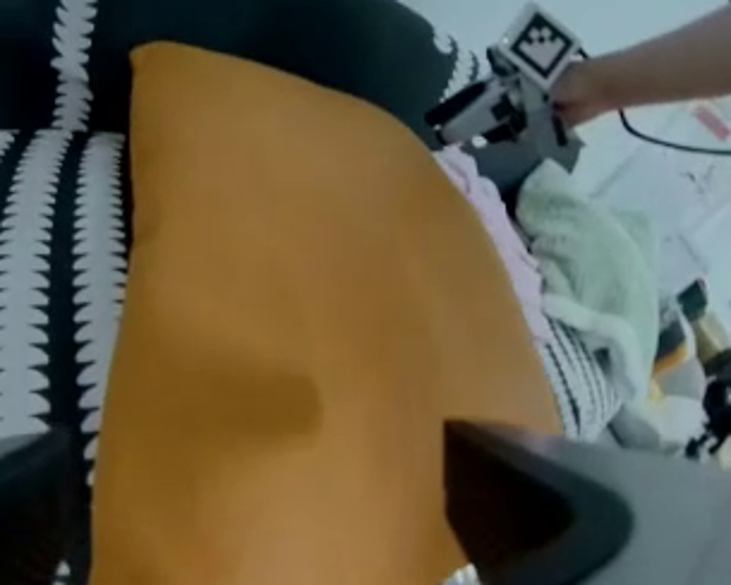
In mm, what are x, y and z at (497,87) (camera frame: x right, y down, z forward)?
(160, -223, 380)

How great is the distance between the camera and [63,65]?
0.860 feet

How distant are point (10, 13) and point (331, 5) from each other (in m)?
0.422

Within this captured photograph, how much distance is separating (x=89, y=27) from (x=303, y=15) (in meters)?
0.285

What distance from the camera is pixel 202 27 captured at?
0.340 m

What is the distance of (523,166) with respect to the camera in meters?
0.953

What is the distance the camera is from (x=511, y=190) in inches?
38.71

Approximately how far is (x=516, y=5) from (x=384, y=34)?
1.202 feet

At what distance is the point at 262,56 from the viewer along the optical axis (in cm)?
41.3

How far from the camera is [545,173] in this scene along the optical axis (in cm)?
98.1

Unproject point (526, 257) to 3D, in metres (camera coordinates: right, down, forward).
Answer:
(0.360, -0.072, 0.822)

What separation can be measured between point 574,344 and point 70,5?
105.8 centimetres

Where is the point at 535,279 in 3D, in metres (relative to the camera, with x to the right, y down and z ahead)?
(0.376, -0.024, 0.811)

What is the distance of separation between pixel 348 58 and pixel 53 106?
0.430m

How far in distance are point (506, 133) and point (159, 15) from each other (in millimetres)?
441

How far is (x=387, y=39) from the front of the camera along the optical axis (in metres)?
0.520

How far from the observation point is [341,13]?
44.8cm

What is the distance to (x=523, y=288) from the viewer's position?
76.3 centimetres
